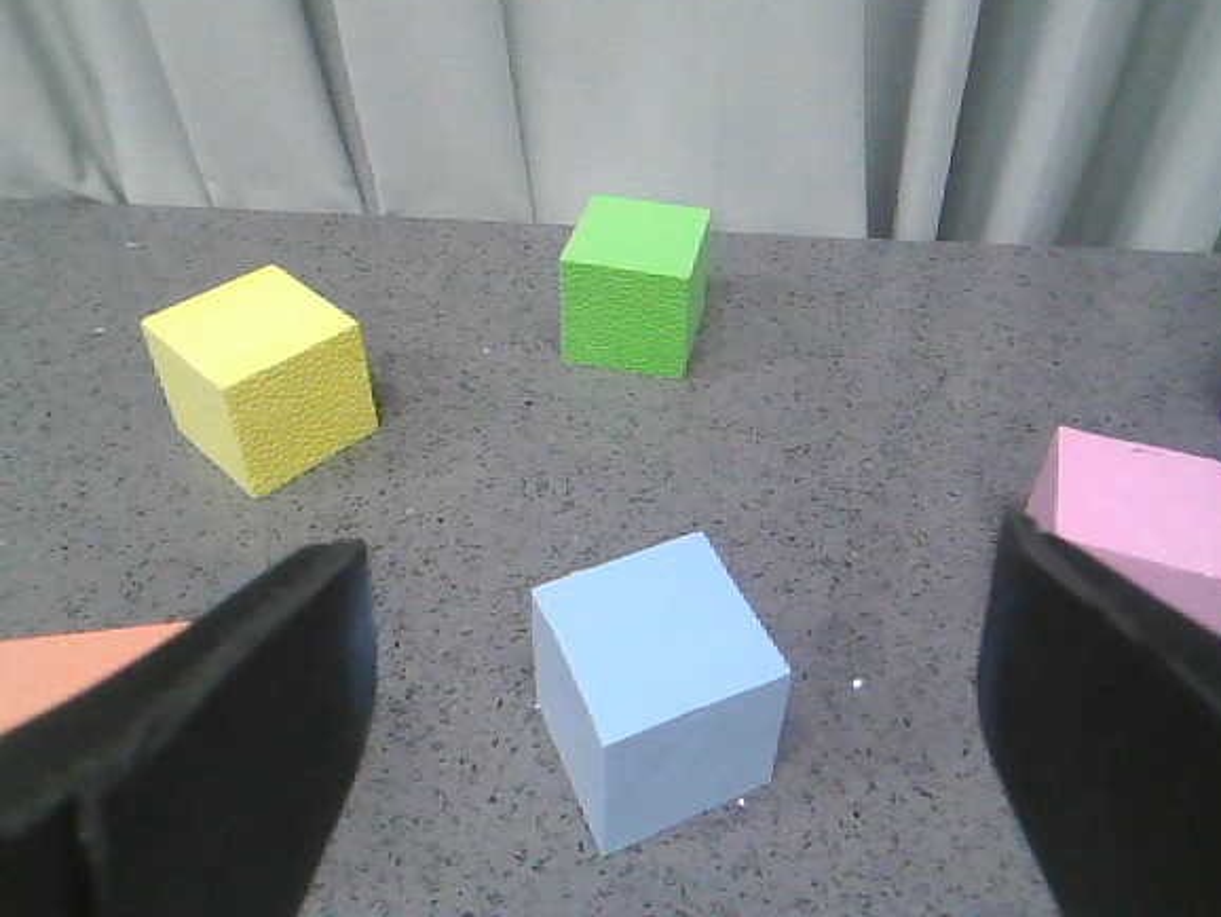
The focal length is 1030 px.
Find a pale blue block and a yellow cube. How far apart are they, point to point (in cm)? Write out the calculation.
Pale blue block: at (660, 668), depth: about 30.0 cm
Yellow cube: at (265, 377), depth: about 39.8 cm
Offset across the image: about 17.4 cm
Depth offset = 39.8 - 30.0 = 9.8 cm
Straight-line distance = sqrt(offset across the image^2 + depth offset^2) = sqrt(17.4^2 + 9.8^2) = 20.0 cm
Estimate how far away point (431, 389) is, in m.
0.48
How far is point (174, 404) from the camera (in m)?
0.44
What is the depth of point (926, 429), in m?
0.48
